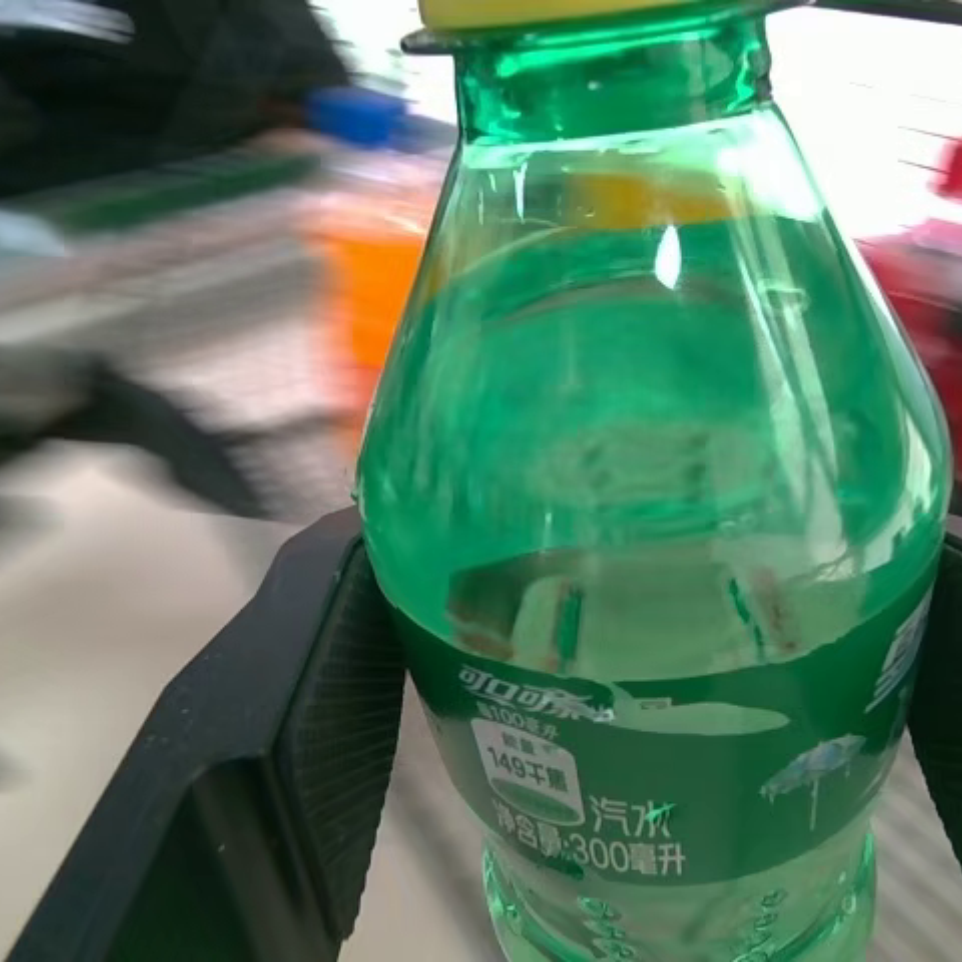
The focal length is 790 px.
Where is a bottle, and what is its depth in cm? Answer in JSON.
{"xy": [638, 706], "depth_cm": 6.2}
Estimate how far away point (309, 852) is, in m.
0.06
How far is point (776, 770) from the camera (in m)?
0.07
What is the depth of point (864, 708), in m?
0.07
